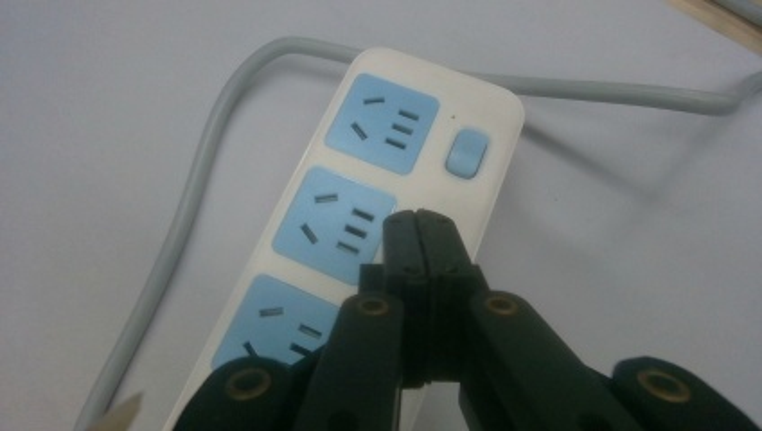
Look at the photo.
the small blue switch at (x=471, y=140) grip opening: 1 centimetre
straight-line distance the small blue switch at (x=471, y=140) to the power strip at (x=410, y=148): 2 centimetres
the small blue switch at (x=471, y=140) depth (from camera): 14 centimetres
